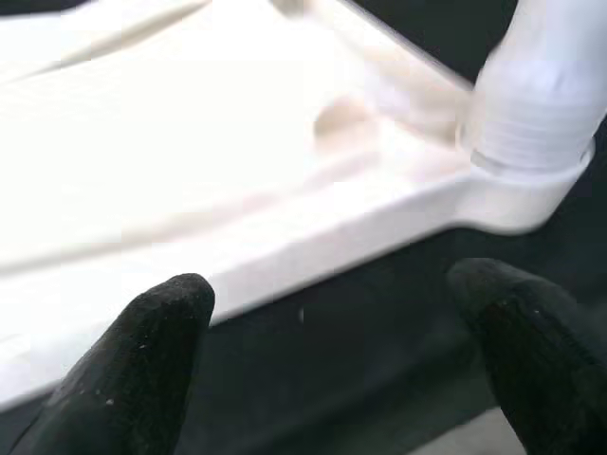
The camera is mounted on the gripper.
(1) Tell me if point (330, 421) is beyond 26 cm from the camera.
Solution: Nope.
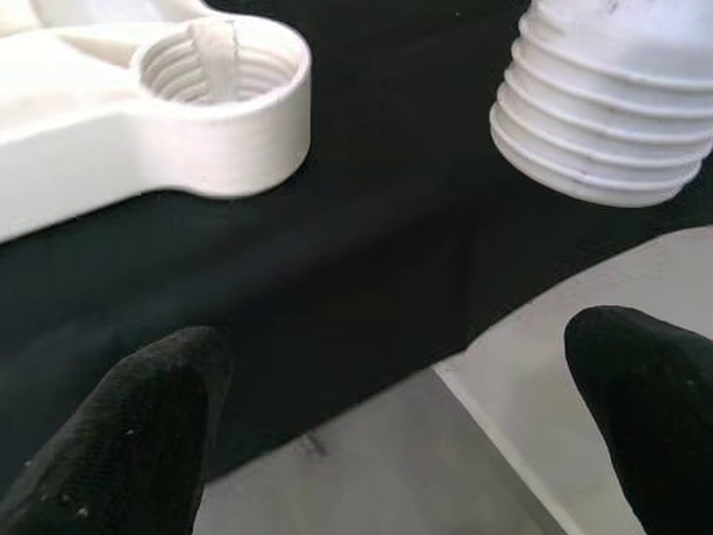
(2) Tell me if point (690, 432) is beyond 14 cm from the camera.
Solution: Nope.
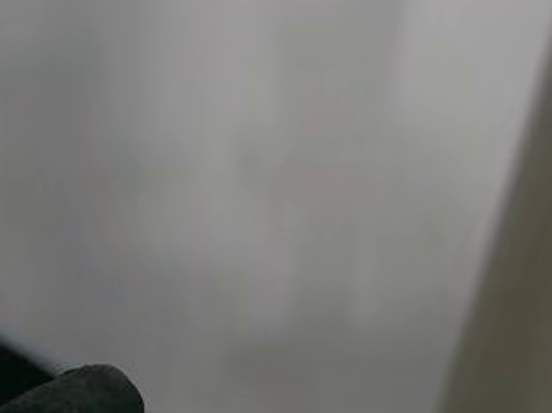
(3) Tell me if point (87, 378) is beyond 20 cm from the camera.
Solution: Nope.
